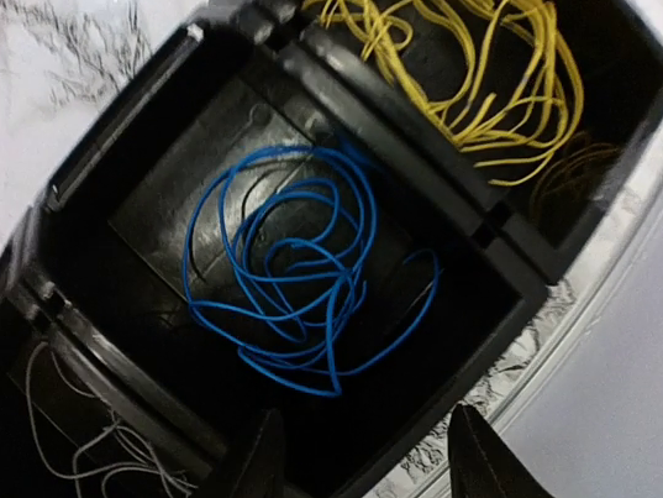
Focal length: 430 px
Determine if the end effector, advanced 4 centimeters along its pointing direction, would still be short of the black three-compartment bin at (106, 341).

No

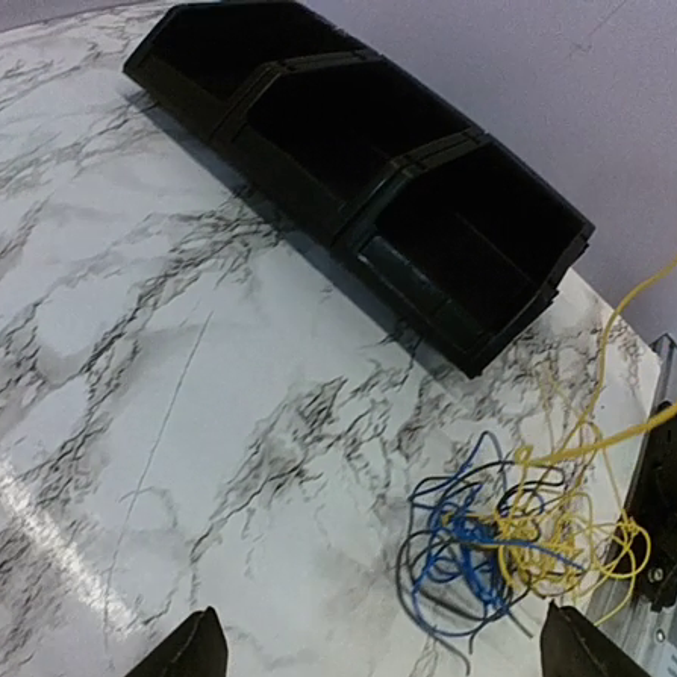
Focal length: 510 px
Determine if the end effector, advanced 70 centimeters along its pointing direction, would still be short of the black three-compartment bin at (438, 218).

No

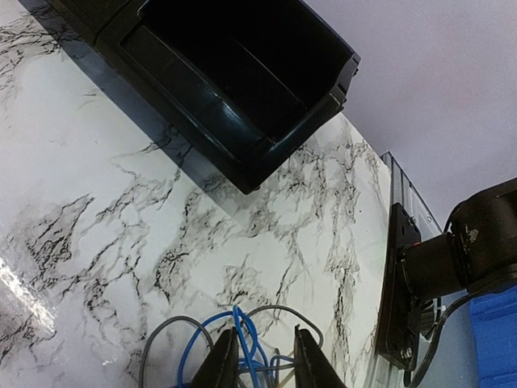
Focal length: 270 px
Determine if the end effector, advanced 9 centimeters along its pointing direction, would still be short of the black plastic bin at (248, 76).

Yes

